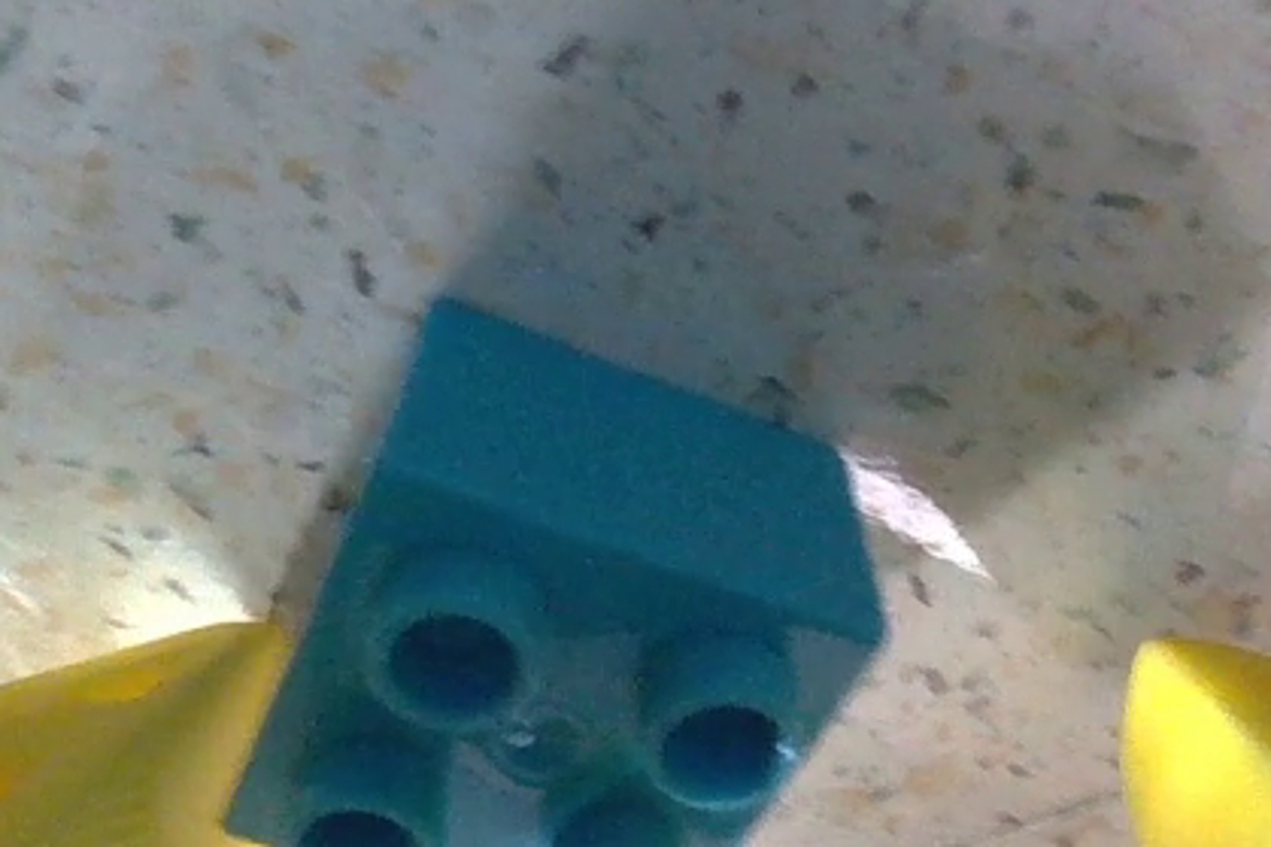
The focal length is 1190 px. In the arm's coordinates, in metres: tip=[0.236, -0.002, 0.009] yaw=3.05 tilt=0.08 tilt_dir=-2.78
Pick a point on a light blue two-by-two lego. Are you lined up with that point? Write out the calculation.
Light blue two-by-two lego: at (571, 645)
Spot straight below the gripper: (707, 696)
Gap right in the image ≈ -0.009 m
Gap up in the image ≈ 0.020 m
Image right, in the arm's axes = (cos(yaw), sin(yaw)) = (cos(3.05), sin(3.05)) = (-0.996, 0.091)
Image up, in the arm's axes = (-sin(yaw), cos(yaw)) = (-0.091, -0.996)
Move = gap right × image right + gap up × image up = -0.009 × (-0.996, 0.091) + 0.020 × (-0.091, -0.996) = (0.007, -0.021) m
Target = tip + move = (0.236, -0.002) + (0.007, -0.021) = (0.243, -0.023) m
Length of the move = √(0.007² + (-0.021)²) = 0.022 m
Lined up (within 0.02 m)? 0.022 ≥ 0.02, so no
